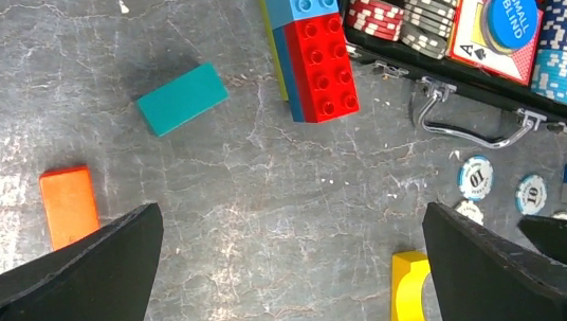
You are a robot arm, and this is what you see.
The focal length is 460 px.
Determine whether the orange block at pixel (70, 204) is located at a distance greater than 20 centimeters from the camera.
Yes
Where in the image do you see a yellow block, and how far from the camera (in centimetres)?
(409, 302), 37.6 centimeters
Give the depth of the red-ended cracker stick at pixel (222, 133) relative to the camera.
Red-ended cracker stick not visible
